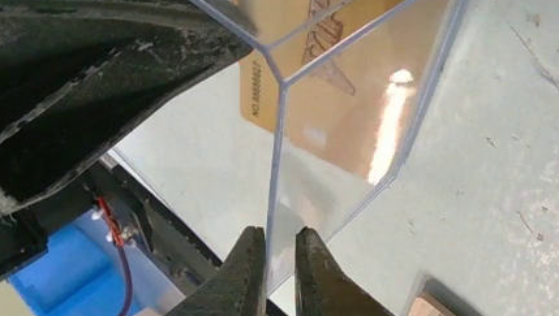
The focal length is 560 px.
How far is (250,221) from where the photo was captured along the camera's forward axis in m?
0.307

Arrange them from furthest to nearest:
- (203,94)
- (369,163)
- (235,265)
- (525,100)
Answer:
(203,94)
(369,163)
(525,100)
(235,265)

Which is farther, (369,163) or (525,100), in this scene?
(369,163)

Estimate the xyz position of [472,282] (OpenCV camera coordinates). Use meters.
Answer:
(0.066, 0.043, 0.190)

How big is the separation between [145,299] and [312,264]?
25.45 inches

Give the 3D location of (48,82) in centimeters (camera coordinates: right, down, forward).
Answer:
(-5.7, -1.8, 13.8)

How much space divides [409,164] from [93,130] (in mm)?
97

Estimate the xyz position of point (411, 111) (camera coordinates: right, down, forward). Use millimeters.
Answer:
(38, -13, 162)

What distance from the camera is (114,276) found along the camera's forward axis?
73.9 centimetres

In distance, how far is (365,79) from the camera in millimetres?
158

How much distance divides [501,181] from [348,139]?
5.0 cm

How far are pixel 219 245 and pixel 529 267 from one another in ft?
0.785

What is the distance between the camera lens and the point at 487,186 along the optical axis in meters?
0.160

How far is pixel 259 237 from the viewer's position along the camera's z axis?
5.16 inches

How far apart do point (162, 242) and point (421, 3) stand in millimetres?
384

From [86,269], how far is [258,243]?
0.670 m

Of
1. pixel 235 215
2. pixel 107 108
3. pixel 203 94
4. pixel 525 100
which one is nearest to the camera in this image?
pixel 525 100

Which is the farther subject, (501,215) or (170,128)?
(170,128)

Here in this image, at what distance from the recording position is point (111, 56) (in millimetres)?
141

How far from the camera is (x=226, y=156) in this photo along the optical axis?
28.5 cm

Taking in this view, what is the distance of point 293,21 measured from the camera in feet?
0.531

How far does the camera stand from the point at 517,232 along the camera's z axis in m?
0.161

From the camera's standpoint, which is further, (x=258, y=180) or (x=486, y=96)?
(x=258, y=180)
